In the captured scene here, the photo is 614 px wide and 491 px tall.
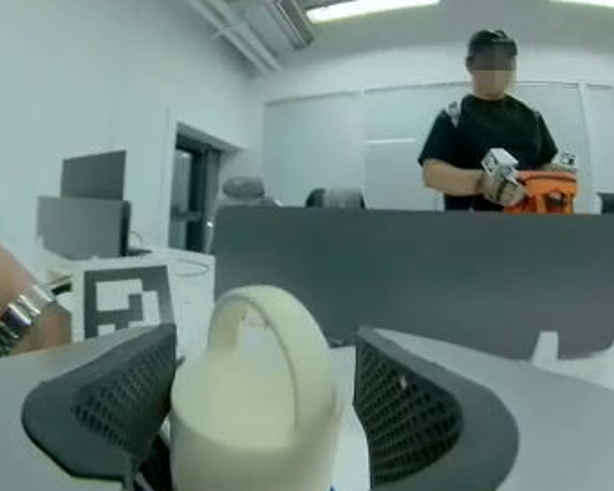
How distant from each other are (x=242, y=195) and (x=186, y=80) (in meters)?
1.368

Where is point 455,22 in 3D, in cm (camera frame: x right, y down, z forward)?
(160.0, -212.0, 207.9)

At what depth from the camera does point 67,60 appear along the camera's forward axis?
1.011 m

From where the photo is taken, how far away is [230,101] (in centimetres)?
265.6

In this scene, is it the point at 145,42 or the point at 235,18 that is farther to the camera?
the point at 235,18

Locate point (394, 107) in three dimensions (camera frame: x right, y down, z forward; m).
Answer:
(0.895, -1.311, 2.444)

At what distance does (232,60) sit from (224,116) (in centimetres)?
72.7

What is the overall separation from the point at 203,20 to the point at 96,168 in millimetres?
2237

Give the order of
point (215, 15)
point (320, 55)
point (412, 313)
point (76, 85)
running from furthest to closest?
point (320, 55) → point (215, 15) → point (76, 85) → point (412, 313)

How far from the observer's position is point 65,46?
0.969m

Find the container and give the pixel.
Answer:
(248, 463)

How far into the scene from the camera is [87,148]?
1291 millimetres

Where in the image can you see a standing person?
(488, 145)

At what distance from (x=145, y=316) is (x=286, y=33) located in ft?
10.474

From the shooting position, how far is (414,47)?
7.466ft

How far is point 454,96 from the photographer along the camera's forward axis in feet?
7.349

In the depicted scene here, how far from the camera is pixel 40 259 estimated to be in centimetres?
73.6

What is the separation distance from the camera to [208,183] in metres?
2.854

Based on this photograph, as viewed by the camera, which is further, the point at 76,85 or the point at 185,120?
the point at 185,120
